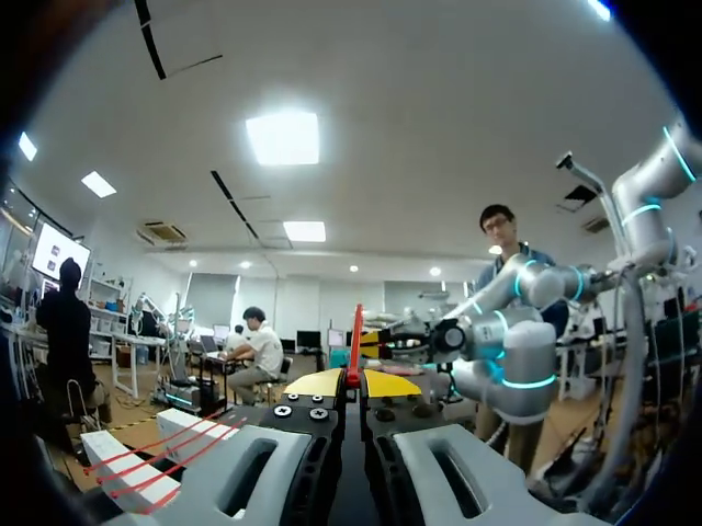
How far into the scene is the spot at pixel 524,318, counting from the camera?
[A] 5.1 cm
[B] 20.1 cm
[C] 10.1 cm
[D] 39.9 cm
[D] 39.9 cm
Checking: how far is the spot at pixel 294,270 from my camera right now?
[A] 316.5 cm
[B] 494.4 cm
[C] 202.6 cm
[B] 494.4 cm
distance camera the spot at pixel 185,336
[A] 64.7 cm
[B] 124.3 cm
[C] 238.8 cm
[C] 238.8 cm
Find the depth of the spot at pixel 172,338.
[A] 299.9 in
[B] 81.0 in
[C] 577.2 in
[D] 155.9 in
[B] 81.0 in
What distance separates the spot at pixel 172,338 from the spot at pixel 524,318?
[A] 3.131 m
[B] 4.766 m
[A] 3.131 m
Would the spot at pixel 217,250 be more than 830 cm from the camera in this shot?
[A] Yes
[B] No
[B] No
